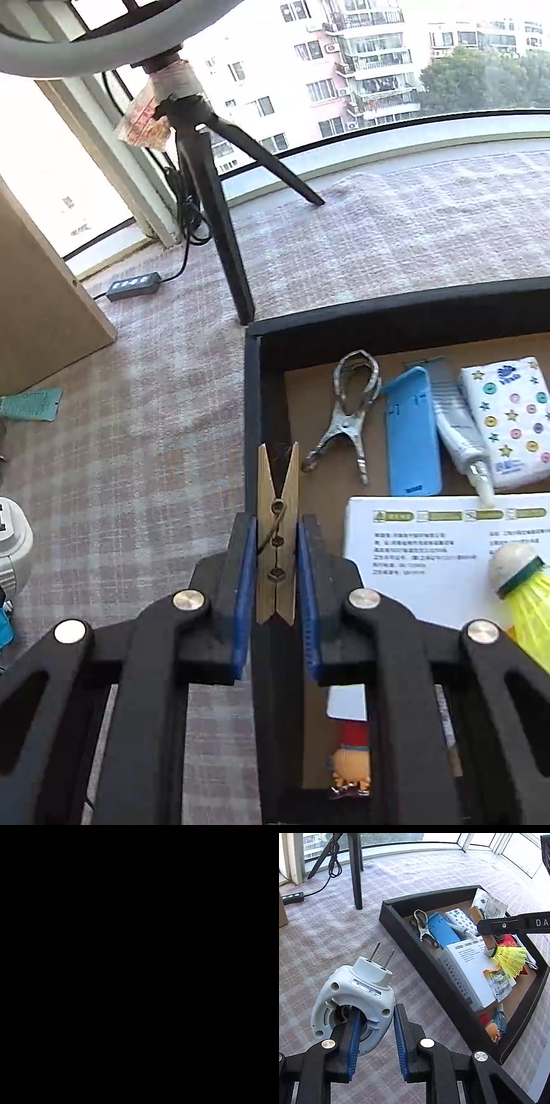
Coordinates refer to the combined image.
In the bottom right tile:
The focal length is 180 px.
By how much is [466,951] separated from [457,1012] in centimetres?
10.9

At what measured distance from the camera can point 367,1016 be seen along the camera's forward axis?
4.05 inches

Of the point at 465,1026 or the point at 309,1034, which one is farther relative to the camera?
the point at 465,1026

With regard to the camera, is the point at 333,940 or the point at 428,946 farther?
the point at 428,946

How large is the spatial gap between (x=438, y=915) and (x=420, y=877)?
197 mm

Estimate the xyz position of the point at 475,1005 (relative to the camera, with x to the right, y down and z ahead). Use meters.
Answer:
(0.098, 0.057, 0.268)

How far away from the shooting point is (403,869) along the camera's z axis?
468mm

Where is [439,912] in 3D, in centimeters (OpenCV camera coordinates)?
(6.0, -12.9, 39.8)

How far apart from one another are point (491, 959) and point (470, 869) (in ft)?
1.804

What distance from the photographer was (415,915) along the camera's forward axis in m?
0.322

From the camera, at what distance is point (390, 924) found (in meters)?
0.298

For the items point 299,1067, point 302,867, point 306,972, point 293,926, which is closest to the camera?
point 299,1067

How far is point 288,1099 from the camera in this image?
44 mm

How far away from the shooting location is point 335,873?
36.5 cm

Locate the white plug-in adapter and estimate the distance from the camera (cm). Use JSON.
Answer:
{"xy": [352, 1001], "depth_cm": 9.9}

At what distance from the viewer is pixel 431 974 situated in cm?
26.7

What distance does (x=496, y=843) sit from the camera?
1151 mm

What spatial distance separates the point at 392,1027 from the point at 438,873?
500mm
